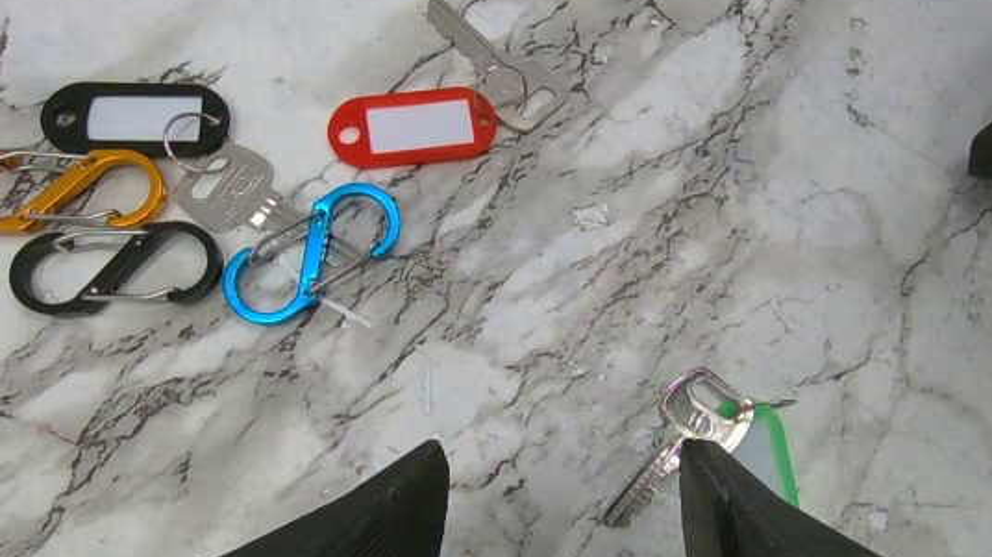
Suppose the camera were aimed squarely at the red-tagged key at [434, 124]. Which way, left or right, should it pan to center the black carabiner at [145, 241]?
left
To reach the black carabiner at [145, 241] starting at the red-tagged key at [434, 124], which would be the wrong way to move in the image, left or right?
right
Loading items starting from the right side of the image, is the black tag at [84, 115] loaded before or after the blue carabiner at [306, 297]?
after
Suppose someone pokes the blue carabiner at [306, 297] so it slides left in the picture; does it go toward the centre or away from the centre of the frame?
away from the centre
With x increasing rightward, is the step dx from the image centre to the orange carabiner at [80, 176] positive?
no
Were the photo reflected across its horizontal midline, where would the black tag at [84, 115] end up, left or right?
left
